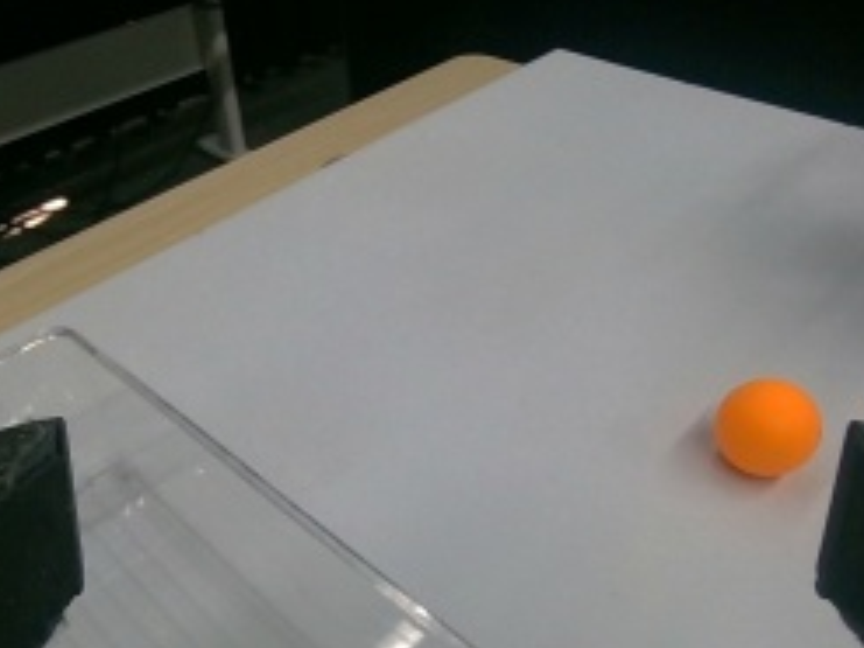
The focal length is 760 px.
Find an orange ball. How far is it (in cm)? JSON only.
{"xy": [771, 425], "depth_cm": 30.2}
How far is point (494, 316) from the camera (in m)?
0.415
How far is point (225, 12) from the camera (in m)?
2.240
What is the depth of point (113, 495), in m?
0.334
